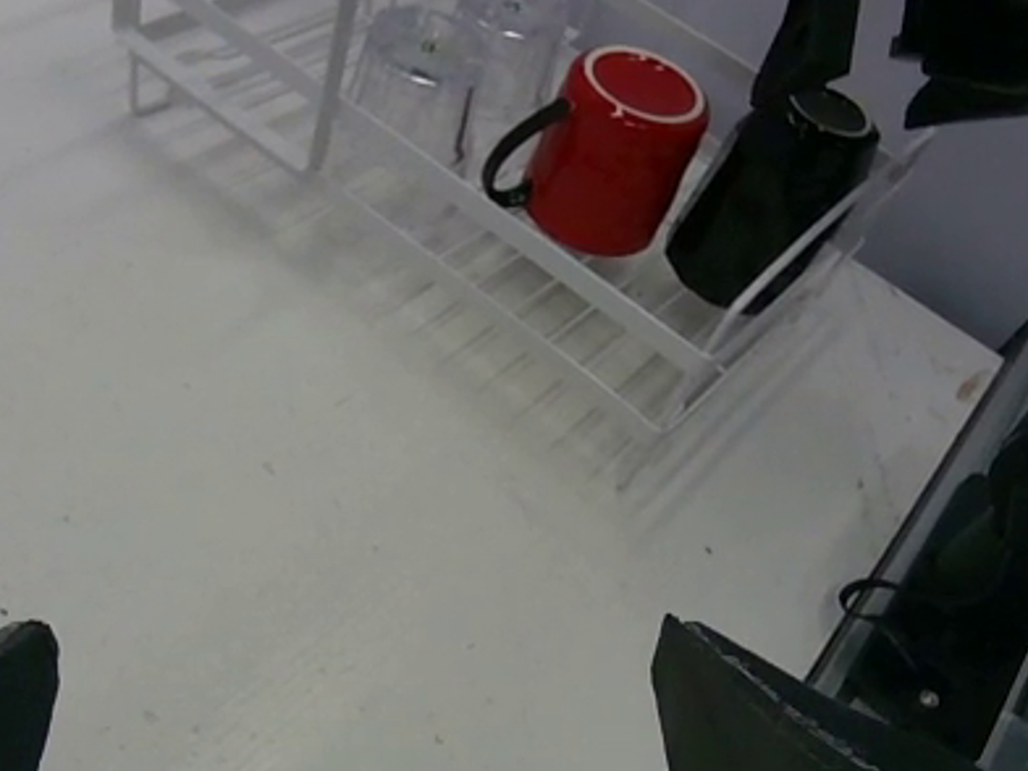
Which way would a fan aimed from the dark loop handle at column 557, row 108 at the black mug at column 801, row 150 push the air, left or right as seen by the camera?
right

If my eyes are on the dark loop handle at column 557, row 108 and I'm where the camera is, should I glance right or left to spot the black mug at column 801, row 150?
right

